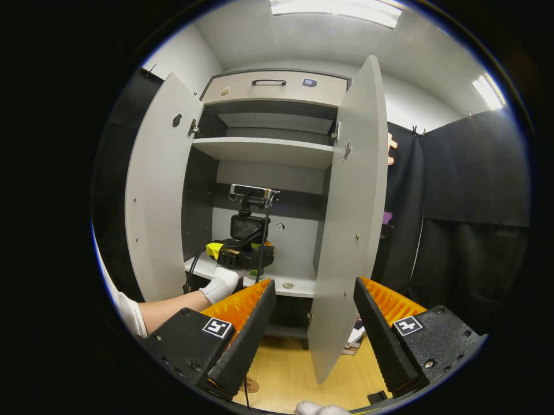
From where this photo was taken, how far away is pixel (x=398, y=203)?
92.5 centimeters.
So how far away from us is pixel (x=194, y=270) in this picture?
54.1 centimeters.
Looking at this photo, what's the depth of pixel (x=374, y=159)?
21.1 centimeters.
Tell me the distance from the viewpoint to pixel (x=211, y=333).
6.4 centimeters.
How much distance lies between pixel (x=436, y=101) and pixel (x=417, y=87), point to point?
25.2 centimeters.
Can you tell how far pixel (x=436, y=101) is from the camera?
96.3 centimeters.
